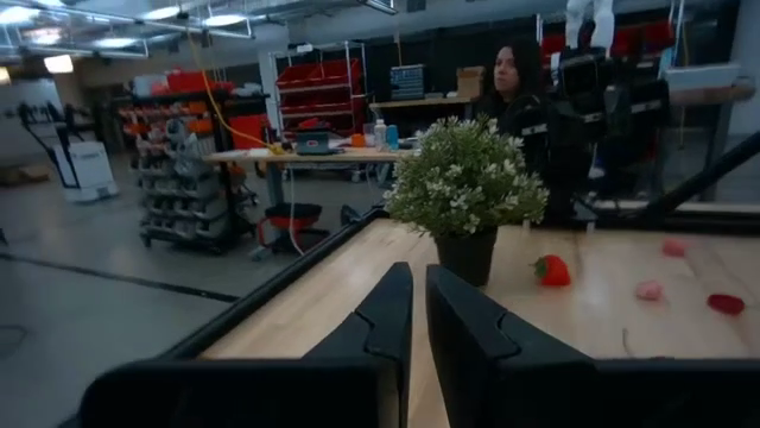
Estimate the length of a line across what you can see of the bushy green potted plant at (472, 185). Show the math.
Real span ≈ 16.4 cm
Endpoints: (431, 234), (514, 138)
Span in the image = √((514 − 431)² + (234 − 138)²) = 127 px
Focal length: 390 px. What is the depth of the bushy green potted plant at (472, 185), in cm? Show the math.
Depth = focal length × real span / span in the image = 390 × 16.4 / 127 = 50.4 cm
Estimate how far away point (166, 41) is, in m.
5.295
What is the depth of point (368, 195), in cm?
421.0
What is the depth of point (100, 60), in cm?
520.4
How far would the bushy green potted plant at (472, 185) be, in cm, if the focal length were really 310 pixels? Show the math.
Depth = focal length × real span / span in the image = 310 × 16.4 / 127 = 40.0 cm
